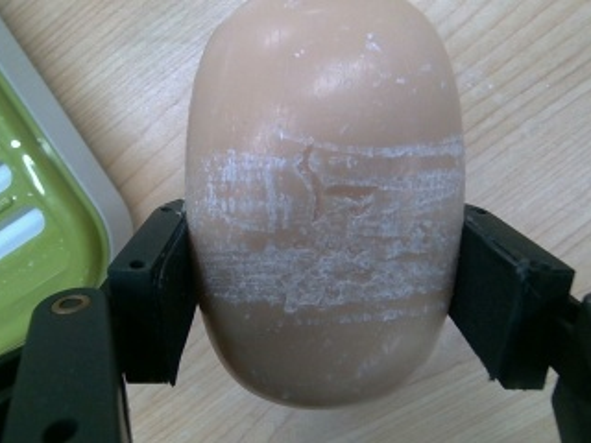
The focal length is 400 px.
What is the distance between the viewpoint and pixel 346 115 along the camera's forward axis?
0.071 m

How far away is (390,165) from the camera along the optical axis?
0.240ft

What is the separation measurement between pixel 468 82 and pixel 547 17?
2.9 centimetres

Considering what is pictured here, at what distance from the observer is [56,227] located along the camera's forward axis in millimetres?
128

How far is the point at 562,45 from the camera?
0.126 meters

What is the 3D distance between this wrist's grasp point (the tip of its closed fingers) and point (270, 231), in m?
0.041

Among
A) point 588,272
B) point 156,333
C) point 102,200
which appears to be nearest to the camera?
point 156,333

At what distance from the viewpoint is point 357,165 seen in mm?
72

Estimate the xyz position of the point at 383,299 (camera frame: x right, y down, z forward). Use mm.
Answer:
(17, 15, 80)

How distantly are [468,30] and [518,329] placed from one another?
93 mm

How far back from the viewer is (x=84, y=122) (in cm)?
12.9

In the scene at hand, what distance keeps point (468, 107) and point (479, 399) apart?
0.346 ft

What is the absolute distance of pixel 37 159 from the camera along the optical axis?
119mm

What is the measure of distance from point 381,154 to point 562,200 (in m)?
0.097

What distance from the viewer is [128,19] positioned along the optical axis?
12.1 cm

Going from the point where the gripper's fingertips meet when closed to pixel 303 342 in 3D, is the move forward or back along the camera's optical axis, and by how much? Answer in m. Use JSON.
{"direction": "back", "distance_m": 0.034}

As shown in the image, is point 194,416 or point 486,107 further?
point 194,416

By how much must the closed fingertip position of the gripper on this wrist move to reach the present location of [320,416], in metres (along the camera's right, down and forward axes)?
(0.005, 0.067, 0.039)

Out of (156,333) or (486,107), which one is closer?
(156,333)

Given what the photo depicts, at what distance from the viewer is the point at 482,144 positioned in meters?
0.131

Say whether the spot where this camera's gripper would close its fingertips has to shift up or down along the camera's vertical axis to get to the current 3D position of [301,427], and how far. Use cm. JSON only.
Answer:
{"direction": "down", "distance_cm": 7.1}

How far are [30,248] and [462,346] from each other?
0.154 m

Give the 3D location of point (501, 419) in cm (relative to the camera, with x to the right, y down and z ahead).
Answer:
(7.7, 7.5, 15.3)

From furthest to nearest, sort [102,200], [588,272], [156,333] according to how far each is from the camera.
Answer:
1. [588,272]
2. [102,200]
3. [156,333]

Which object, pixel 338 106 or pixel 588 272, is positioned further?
pixel 588 272

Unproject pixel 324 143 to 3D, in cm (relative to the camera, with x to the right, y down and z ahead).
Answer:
(0.5, -1.4, 7.1)
